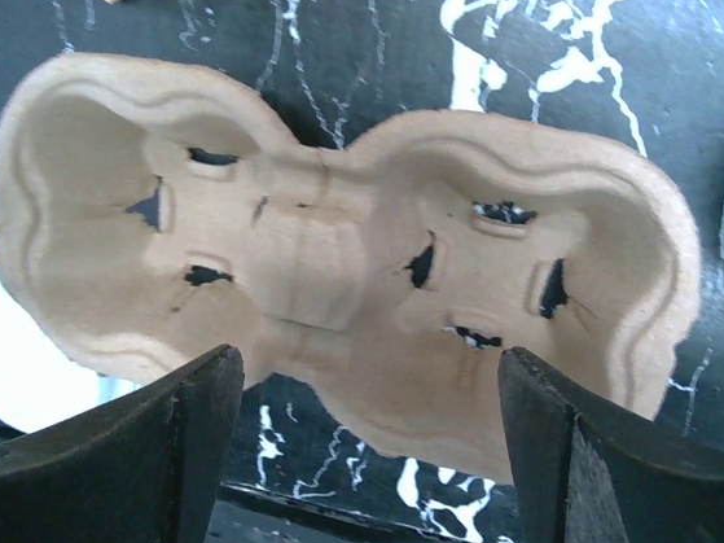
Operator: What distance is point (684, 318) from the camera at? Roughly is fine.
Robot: 0.14 meters
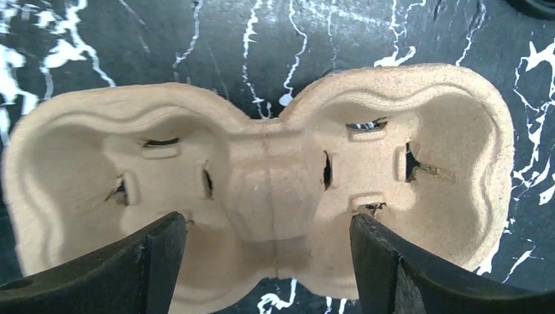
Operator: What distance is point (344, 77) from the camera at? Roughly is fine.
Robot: 0.14 meters
